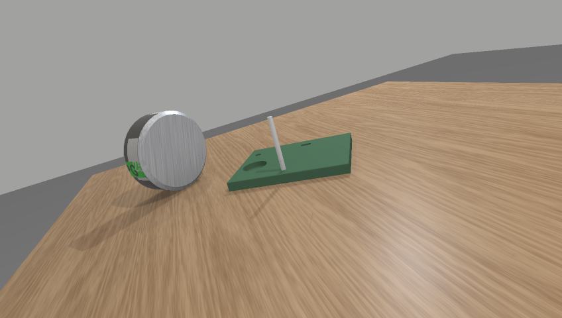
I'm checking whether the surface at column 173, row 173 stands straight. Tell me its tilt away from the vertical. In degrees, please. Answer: 0
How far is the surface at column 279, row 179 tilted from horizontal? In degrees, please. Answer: 90
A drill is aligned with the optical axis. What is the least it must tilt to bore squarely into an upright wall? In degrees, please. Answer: 18
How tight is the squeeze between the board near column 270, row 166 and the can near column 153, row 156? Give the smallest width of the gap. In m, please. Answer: 0.05
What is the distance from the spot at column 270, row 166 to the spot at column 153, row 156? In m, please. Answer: 0.12
